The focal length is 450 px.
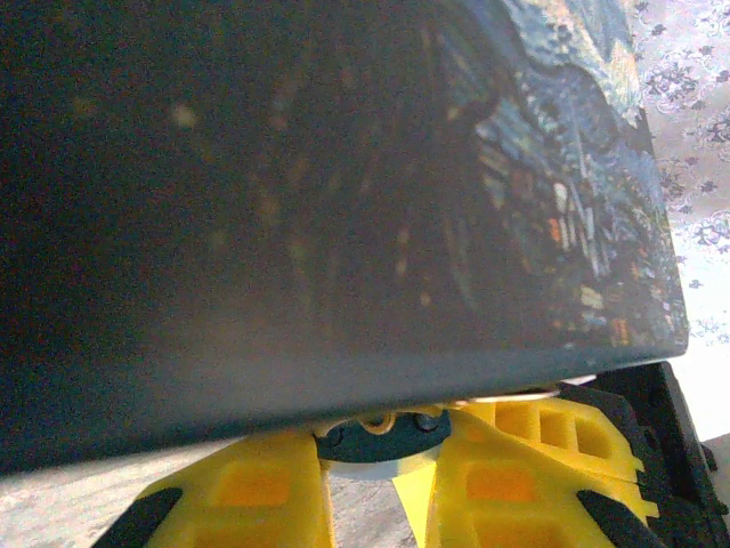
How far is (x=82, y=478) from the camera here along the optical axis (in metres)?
0.117

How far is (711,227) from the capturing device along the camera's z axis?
512 millimetres

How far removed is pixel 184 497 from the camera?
61 mm

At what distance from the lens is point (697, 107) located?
0.494 meters

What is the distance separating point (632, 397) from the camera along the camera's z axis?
0.499ft

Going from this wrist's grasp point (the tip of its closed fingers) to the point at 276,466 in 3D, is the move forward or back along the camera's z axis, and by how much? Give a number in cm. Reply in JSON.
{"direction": "back", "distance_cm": 2.2}

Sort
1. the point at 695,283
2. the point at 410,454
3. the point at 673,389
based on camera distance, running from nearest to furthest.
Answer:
1. the point at 410,454
2. the point at 673,389
3. the point at 695,283

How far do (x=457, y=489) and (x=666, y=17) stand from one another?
62.1 centimetres

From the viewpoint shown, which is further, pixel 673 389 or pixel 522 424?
pixel 673 389

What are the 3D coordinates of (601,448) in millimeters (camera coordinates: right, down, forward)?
(64, 48, 124)

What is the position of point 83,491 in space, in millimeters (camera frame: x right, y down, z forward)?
(-76, 58, 118)

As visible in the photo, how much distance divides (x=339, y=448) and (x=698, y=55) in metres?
0.608

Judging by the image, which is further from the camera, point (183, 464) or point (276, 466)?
point (183, 464)

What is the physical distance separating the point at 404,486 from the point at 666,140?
1.861 ft

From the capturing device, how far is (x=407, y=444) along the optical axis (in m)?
0.078

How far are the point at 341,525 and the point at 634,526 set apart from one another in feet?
0.583

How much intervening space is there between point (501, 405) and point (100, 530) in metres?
0.118

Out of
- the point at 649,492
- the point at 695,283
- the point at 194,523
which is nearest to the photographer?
the point at 194,523

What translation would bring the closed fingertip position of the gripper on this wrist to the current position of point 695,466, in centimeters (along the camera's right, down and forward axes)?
(9.5, 2.2, 3.9)

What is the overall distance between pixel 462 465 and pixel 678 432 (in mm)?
108

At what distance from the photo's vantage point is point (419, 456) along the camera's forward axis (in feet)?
0.256

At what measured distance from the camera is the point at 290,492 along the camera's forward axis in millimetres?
63

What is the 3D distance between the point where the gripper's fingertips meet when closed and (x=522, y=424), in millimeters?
51

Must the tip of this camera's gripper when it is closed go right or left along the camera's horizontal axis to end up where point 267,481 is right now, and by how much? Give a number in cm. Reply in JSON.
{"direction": "left", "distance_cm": 1.8}

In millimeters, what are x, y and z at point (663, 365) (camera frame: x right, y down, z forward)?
(101, 32, 153)

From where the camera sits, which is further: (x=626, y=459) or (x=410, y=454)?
(x=626, y=459)

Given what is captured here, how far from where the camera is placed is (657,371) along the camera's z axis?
15.1 cm
